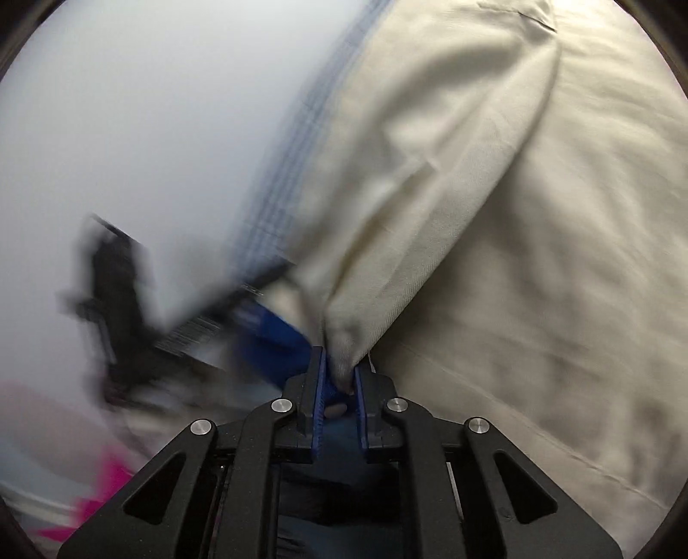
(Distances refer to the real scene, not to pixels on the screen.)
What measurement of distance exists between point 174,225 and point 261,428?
382 millimetres

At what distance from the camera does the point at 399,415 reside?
0.239 feet

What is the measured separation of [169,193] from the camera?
0.32 m

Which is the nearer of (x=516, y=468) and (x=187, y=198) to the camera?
(x=516, y=468)

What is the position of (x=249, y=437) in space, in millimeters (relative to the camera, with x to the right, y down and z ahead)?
(-26, 44, 63)

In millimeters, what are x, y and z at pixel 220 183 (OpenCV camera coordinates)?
(-188, -159, 366)

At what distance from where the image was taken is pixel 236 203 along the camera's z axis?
376mm

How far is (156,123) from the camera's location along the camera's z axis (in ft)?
0.86

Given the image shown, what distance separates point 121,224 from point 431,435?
42.7 centimetres

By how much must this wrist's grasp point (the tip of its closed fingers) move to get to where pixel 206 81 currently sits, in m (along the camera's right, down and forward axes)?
(-0.209, -0.353, 0.153)

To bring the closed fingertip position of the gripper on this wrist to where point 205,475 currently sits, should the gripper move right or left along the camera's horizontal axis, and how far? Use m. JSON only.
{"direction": "left", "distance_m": 0.037}

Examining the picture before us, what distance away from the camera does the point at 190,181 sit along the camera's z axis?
1.104 ft

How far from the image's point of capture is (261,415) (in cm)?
7.3

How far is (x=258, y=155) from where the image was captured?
370mm

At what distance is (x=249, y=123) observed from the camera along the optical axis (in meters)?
0.36

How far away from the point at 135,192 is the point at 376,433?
414 millimetres

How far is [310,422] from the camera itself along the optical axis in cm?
7.4

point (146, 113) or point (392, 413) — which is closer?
point (392, 413)

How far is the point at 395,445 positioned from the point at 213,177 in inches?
16.57

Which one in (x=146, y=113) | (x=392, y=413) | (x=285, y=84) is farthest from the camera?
(x=285, y=84)

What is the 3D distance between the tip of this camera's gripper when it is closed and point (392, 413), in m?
0.06

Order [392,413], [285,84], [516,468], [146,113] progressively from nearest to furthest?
[516,468] < [392,413] < [146,113] < [285,84]

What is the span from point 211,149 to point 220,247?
0.16 meters

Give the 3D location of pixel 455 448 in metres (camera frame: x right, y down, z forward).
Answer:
(0.034, 0.048, 0.061)

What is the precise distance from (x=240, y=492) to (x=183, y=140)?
1.402 ft

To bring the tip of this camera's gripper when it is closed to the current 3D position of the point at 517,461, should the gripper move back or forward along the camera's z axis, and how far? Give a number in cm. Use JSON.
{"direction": "back", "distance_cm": 8.1}

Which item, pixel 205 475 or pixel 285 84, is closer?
pixel 205 475
